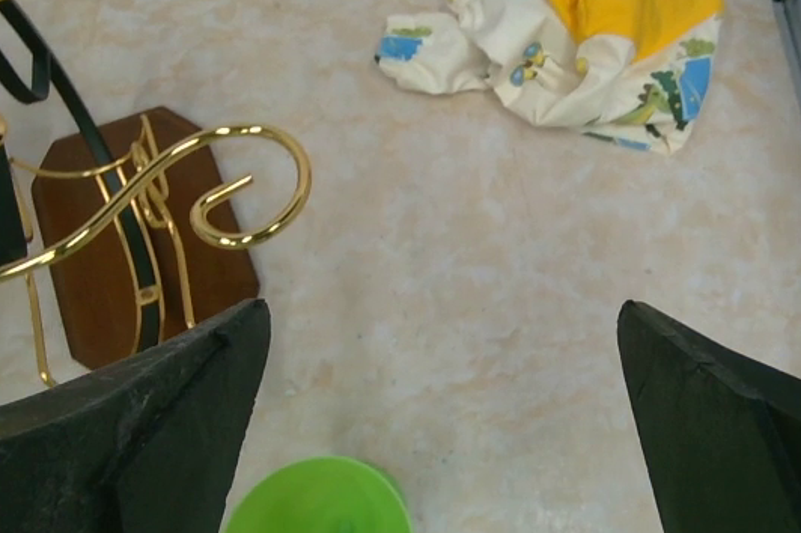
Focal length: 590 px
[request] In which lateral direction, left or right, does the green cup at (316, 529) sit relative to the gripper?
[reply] left
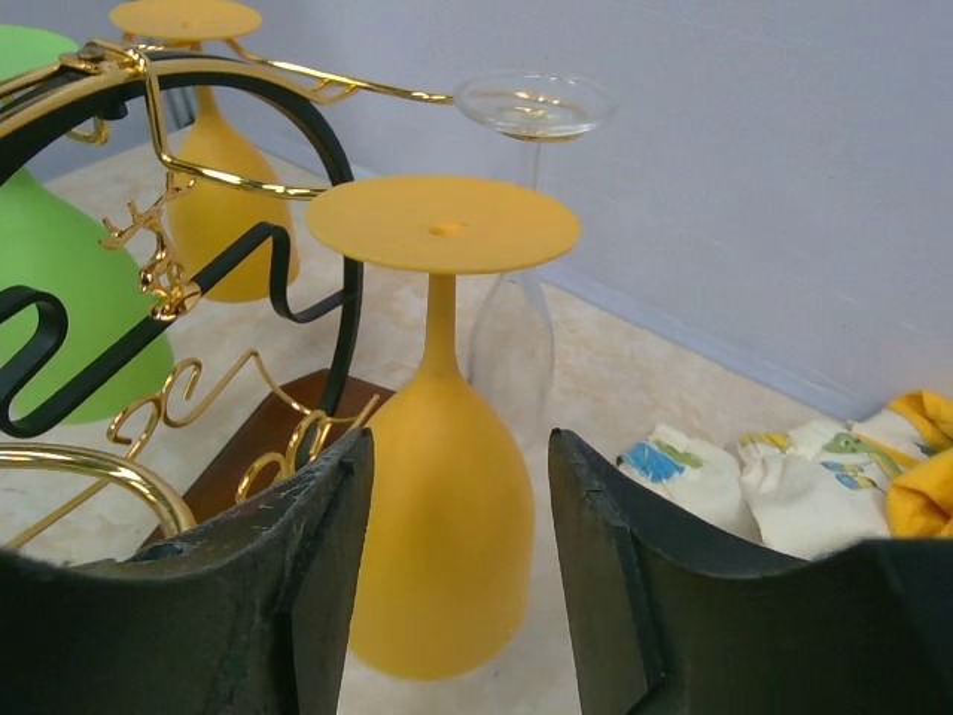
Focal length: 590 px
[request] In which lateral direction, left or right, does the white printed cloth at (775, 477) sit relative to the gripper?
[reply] right
